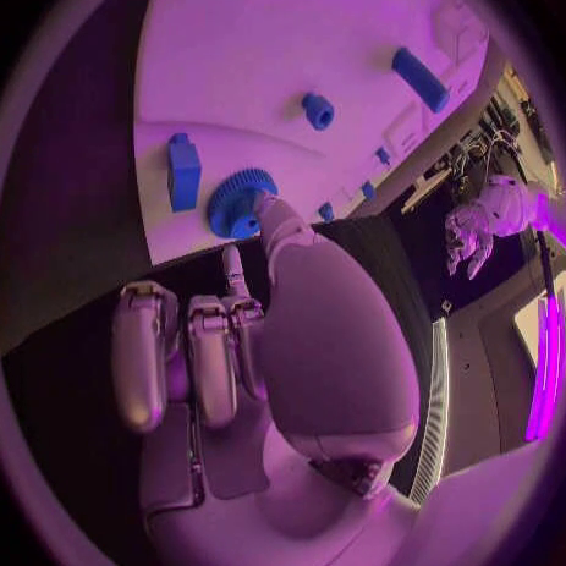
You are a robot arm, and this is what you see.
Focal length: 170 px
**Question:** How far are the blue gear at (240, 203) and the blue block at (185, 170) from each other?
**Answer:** 5.7 centimeters

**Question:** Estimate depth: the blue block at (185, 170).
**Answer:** 5.4 centimeters

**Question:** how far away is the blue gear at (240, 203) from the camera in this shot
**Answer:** 11.0 centimeters

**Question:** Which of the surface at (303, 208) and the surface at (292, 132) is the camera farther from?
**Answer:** The surface at (303, 208)

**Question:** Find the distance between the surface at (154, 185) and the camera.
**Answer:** 6.9 centimeters

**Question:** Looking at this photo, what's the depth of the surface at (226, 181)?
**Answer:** 10.1 centimeters

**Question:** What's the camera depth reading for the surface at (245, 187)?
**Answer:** 10.4 centimeters

